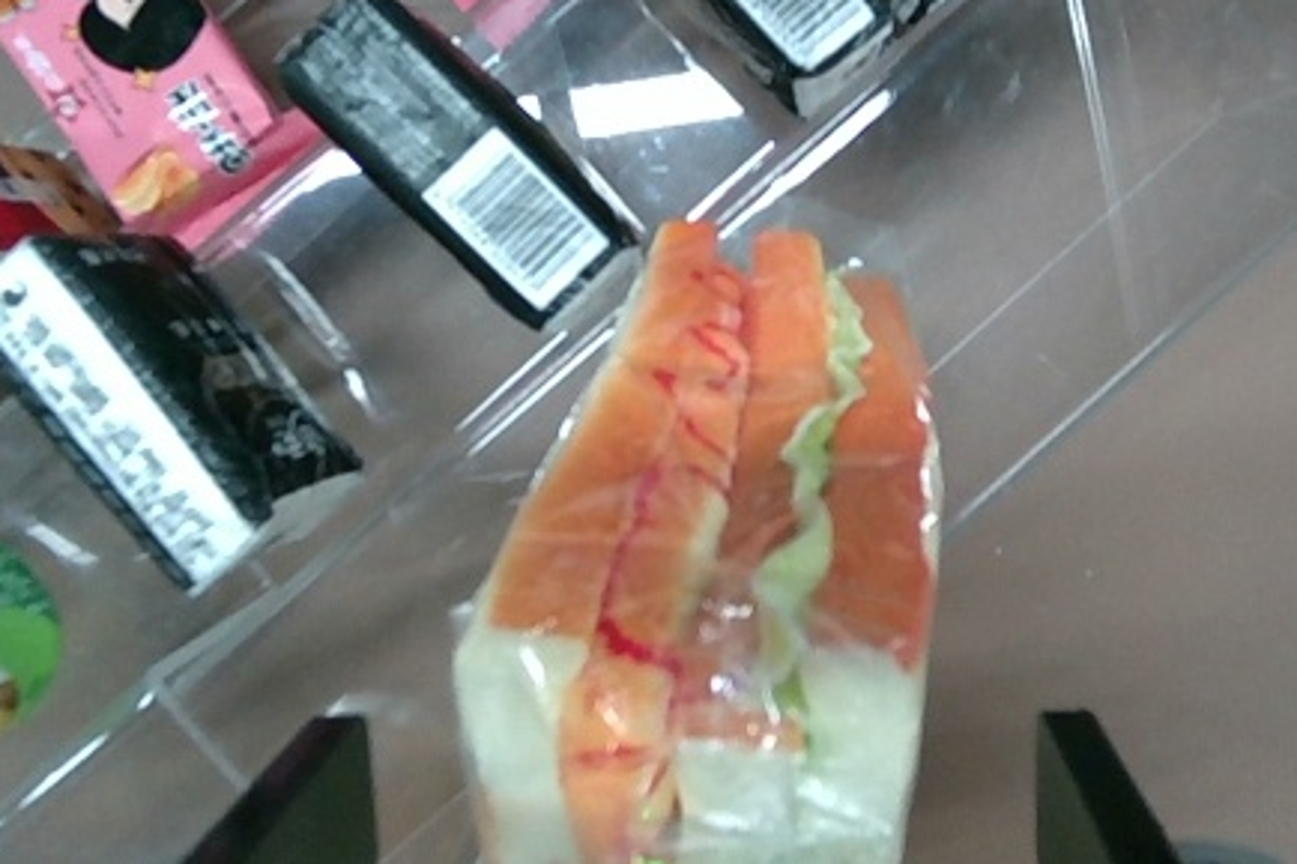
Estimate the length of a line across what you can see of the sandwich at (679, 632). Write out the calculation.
True span: about 4.6 cm
Opposite edges: (474, 610), (925, 660)
Apparent span = sqrt((925 - 474)^2 + (660 - 610)^2) = 454 px
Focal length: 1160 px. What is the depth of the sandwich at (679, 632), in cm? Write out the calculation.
Distance = focal length * true span / apparent span = 1160 * 4.6 / 454 = 11.8 cm
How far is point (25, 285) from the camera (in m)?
0.220
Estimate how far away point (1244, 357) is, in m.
0.372
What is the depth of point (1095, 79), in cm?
36.9
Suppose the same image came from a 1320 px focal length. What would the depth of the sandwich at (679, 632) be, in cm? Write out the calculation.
Distance = focal length * true span / apparent span = 1320 * 4.6 / 454 = 13.4 cm
